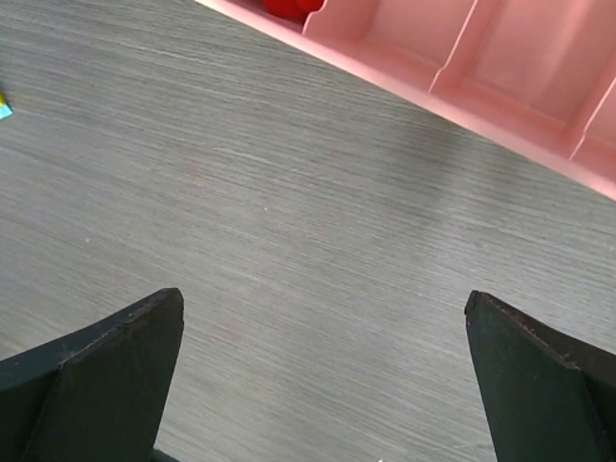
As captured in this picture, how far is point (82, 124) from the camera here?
373 mm

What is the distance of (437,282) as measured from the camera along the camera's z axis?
291 mm

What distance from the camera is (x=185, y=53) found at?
12.62 inches

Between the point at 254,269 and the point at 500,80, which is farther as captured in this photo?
the point at 254,269

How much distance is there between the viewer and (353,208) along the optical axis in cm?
30.1

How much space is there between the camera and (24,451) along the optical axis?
0.246 feet

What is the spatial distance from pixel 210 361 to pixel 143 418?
0.27 meters

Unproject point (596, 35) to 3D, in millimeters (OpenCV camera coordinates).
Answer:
(136, -92, 224)

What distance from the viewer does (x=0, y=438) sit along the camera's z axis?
0.07 meters

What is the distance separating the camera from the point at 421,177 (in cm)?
27.9

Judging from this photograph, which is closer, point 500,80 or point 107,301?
point 500,80

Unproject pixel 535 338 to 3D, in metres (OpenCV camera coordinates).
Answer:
(0.047, 0.022, 0.099)

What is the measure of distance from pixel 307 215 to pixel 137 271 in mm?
157

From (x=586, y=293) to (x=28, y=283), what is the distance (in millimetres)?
445

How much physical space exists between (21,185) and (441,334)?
35.6 centimetres

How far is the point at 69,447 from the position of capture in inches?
3.43

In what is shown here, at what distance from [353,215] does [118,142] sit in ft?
0.61

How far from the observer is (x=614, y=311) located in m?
0.25

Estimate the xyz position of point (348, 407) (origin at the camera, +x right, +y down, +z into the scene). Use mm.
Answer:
(29, 124, 340)

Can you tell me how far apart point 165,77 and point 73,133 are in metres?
0.10

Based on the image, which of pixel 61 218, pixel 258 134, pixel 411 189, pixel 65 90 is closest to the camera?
pixel 411 189

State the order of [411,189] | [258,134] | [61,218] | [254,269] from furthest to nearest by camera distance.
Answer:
[61,218], [254,269], [258,134], [411,189]

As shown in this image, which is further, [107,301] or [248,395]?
[107,301]
